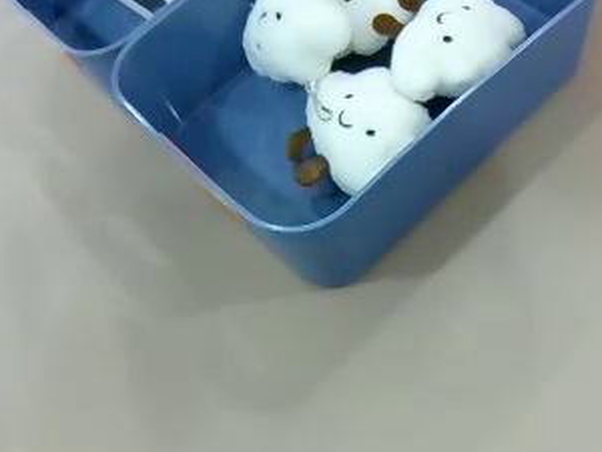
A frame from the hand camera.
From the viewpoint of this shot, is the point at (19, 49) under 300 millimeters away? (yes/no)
no
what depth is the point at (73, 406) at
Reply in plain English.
Measured from the camera, the point at (73, 406) is 460 millimeters away.
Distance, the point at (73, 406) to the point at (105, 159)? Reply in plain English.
The point at (73, 406) and the point at (105, 159) are 189 millimeters apart.
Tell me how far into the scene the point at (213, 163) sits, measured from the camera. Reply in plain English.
Relative to the camera, the point at (213, 163) sits at a depth of 508 millimeters.
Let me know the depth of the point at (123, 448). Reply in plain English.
From where the picture was taken, the point at (123, 448) is about 437 millimeters away.
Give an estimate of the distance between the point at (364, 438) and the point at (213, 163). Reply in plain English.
The point at (213, 163) lies at a distance from the point at (364, 438) of about 217 millimeters.
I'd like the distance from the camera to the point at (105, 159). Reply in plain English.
The point at (105, 159) appears at a camera distance of 547 millimeters.
